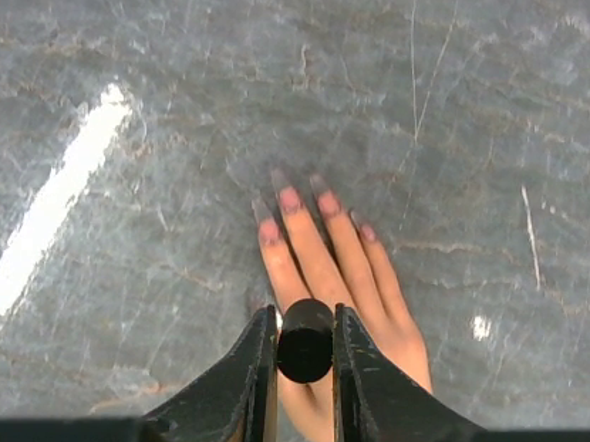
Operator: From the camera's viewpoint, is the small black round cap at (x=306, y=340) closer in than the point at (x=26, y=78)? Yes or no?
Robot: Yes.
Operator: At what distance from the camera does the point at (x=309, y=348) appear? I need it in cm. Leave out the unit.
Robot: 13.8
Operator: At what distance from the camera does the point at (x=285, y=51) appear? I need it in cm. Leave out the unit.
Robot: 28.6
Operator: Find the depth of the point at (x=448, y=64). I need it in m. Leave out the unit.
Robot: 0.305
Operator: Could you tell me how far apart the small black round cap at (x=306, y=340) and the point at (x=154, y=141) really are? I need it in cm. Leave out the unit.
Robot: 17.4
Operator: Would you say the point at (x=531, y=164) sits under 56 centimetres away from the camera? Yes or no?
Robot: Yes.
